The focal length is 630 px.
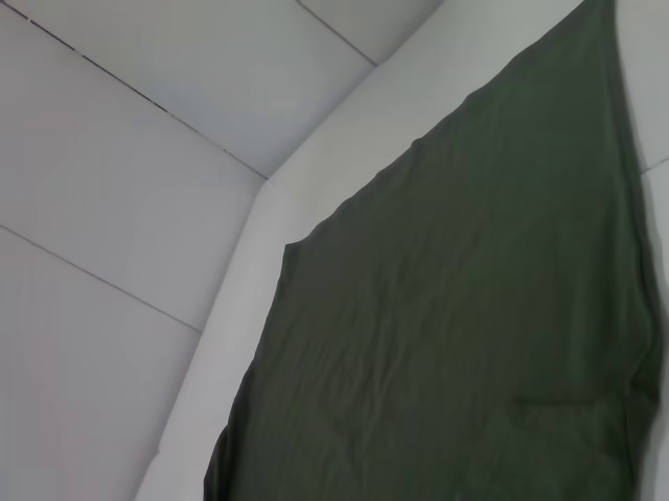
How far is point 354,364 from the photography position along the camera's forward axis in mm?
570

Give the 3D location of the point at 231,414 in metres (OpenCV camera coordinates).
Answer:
(-0.124, 0.184, 0.721)

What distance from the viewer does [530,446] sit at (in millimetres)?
350

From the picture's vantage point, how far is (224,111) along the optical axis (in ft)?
4.029

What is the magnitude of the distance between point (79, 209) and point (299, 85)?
0.438 metres

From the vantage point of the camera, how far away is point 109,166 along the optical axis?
1.152 metres

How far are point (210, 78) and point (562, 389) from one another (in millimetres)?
985

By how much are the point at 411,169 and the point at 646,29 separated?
0.283 metres

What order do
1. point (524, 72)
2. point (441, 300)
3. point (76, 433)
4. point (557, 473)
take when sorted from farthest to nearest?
point (76, 433), point (524, 72), point (441, 300), point (557, 473)

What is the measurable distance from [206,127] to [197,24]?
0.227m

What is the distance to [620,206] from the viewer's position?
39.1 centimetres

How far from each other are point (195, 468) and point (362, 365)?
1.129 feet

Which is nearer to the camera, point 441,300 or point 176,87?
point 441,300

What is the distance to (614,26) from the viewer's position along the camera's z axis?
0.512 meters

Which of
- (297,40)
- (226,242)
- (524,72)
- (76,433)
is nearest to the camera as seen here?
(524,72)

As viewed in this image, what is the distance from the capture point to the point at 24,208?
40.72 inches

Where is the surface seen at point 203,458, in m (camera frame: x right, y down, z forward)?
(-0.168, 0.252, 0.780)

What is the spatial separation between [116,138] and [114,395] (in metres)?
0.479

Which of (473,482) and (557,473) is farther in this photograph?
(473,482)

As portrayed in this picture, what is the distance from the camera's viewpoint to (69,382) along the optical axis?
3.151 ft

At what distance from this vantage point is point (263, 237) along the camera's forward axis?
3.599ft

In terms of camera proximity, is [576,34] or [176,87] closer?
[576,34]

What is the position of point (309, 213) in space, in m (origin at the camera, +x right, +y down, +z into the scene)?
(-0.046, -0.060, 0.944)
